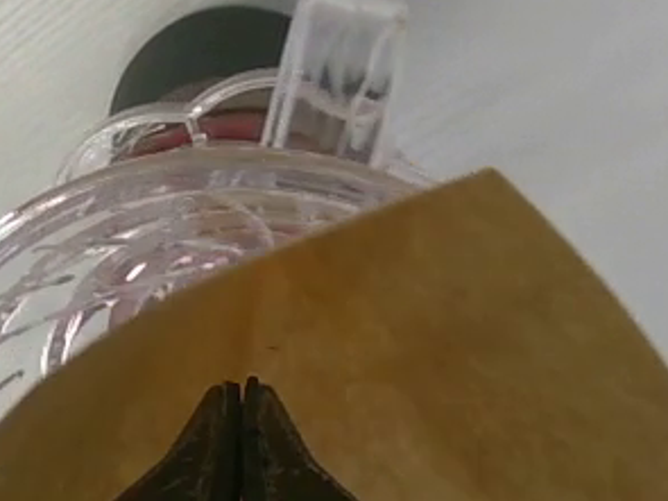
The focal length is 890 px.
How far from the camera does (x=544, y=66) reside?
320mm

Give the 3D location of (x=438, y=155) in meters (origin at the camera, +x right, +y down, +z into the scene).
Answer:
(0.037, -0.034, 0.328)

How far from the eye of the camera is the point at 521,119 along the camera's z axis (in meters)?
0.326

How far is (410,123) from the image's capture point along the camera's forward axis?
1.060 feet

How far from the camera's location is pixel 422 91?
1.047 ft

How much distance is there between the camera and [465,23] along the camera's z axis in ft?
1.022

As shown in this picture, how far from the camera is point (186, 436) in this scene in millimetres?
113

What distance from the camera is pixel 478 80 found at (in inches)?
12.58

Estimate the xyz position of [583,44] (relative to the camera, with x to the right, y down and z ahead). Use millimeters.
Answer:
(86, -71, 318)

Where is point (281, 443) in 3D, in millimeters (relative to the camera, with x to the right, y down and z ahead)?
(-7, 24, 111)

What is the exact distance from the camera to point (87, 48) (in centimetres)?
30.2

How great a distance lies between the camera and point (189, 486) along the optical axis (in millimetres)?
96
